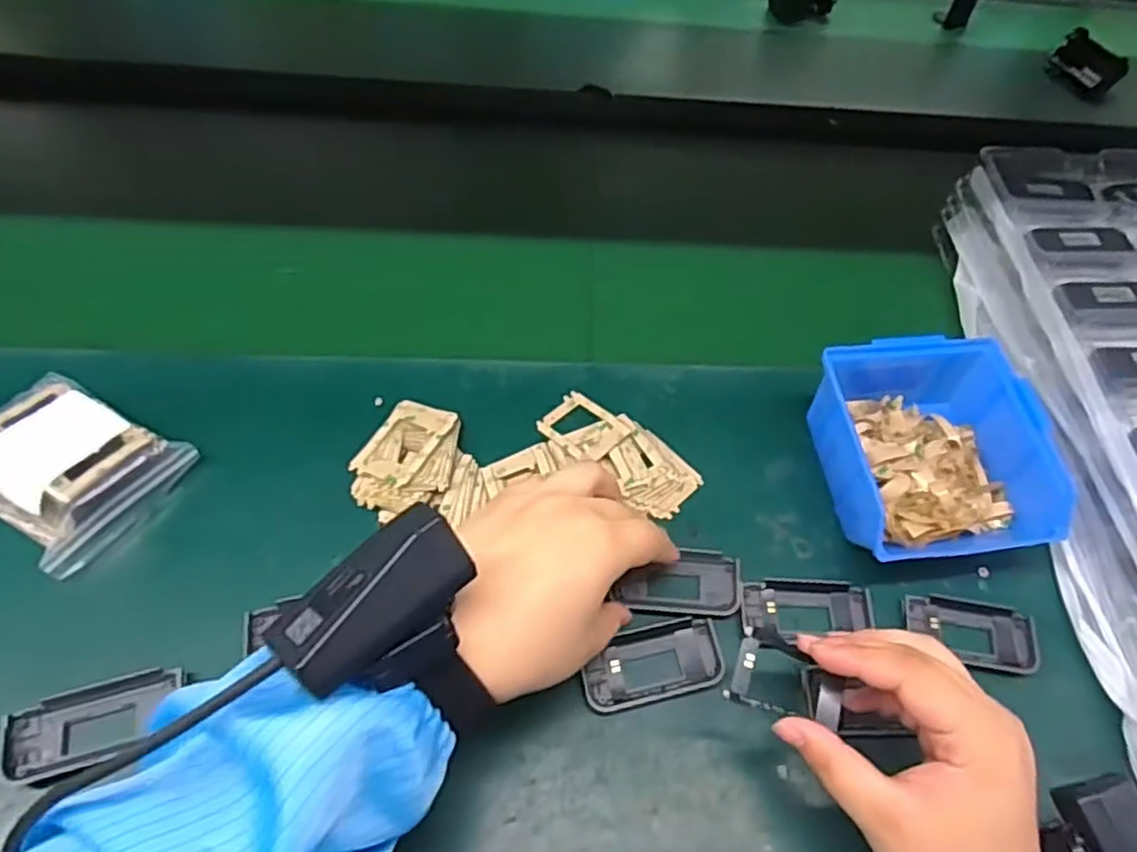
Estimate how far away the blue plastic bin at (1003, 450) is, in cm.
45.2
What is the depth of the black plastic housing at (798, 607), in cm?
41.8
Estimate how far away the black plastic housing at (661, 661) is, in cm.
39.1
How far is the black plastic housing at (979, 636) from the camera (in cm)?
42.2
